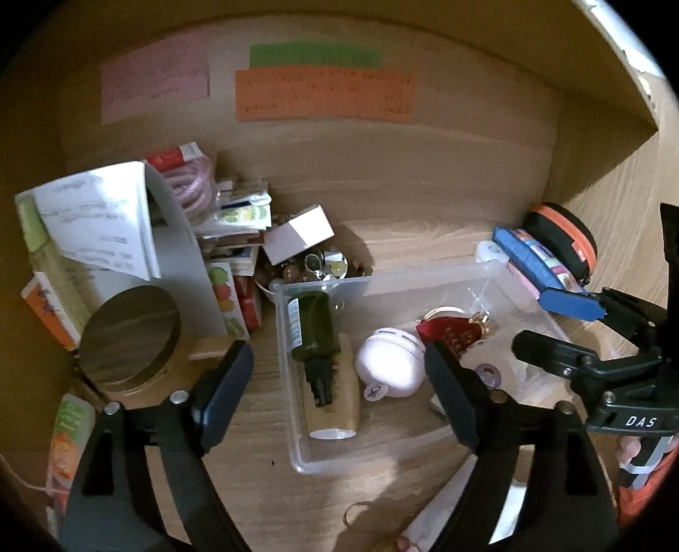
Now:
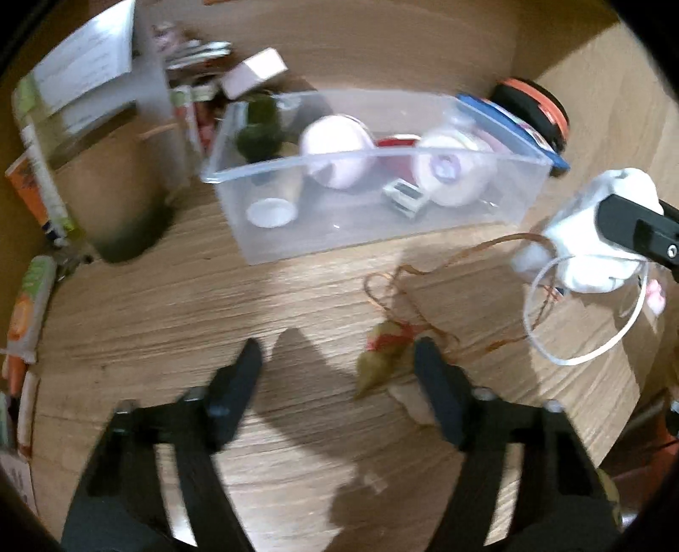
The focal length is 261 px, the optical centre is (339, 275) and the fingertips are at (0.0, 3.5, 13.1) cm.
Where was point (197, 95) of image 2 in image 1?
[237, 269]
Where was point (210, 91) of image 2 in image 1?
[252, 263]
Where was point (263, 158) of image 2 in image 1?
[321, 378]
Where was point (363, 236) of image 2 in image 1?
[415, 443]
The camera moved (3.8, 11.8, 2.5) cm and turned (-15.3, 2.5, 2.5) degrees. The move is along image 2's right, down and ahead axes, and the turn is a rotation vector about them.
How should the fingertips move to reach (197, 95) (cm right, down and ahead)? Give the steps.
Match in image 1: (237, 269)
Lens distortion: too large to triangulate
Depth ≈ 18.2 cm
Right of the camera ≈ -14.0 cm
Down from the camera ≈ -17.6 cm
From the fingertips = (right, down, depth) - fingertips = (-14.0, -17.6, 18.2) - (0.0, 3.5, 13.1) = (-14.0, -21.1, 5.1) cm
Between the fingers? no
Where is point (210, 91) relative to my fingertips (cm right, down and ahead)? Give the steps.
Match in image 1: (252, 263)
Lens distortion: too large to triangulate
Depth ≈ 18.8 cm
Right of the camera ≈ -12.9 cm
Down from the camera ≈ -18.4 cm
From the fingertips = (right, down, depth) - fingertips = (-12.9, -18.4, 18.8) - (0.0, 3.5, 13.1) = (-12.9, -21.9, 5.7) cm
Between the fingers? no
